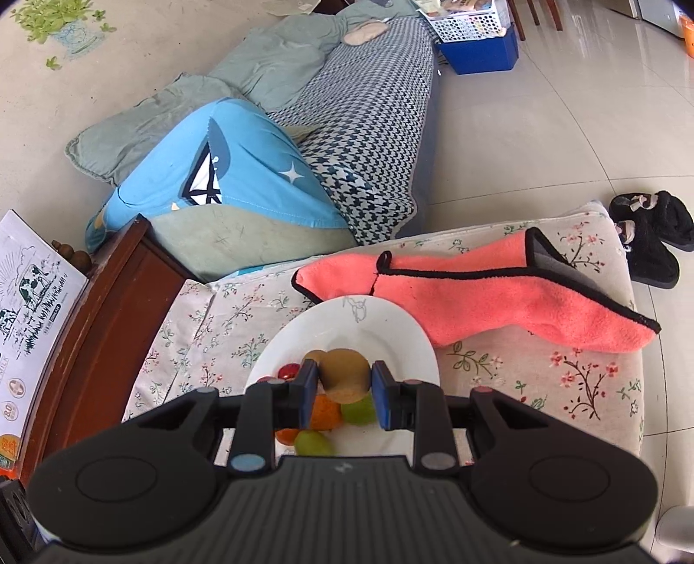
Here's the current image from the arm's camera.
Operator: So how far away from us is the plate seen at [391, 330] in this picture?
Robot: ~26.3 centimeters.
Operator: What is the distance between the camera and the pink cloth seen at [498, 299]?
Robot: ~20.0 centimeters.
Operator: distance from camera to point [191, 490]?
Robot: ~4.5 centimeters.
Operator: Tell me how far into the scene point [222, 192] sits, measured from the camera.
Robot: ~36.6 centimeters.
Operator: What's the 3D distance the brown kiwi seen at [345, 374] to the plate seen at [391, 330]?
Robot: ~13.8 centimeters.
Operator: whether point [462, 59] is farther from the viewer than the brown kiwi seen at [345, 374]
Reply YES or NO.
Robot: YES.
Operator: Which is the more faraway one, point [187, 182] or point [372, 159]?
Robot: Point [372, 159].
